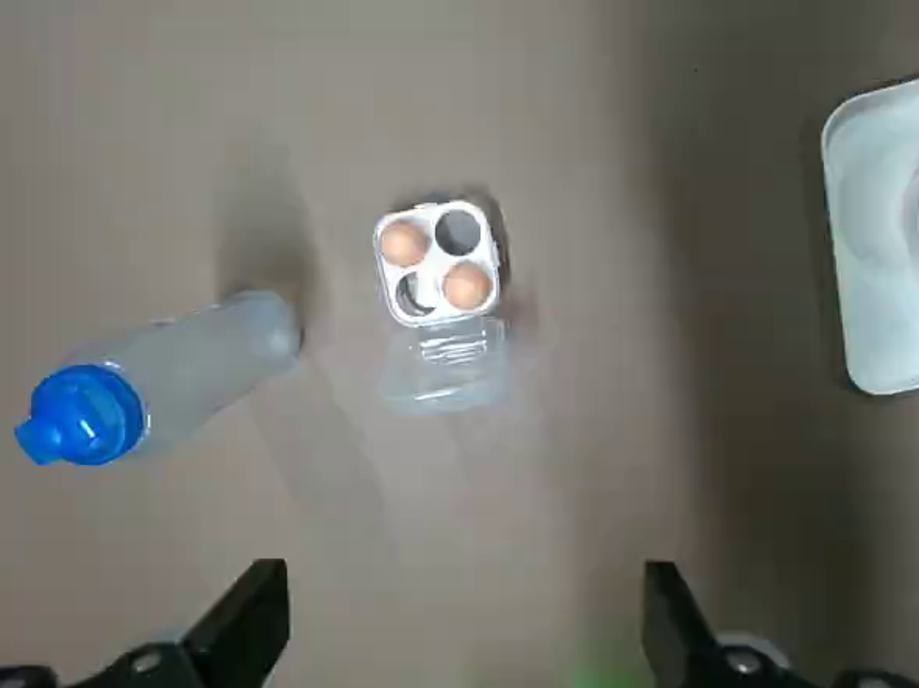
Question: to point at the brown egg at column 465, row 283 how must the gripper move in left right and up down
(Unit: cm)
Answer: 3.0cm left, 8.1cm up

Question: the depth at the brown egg at column 465, row 283? (Unit: cm)
Answer: about 52.8cm

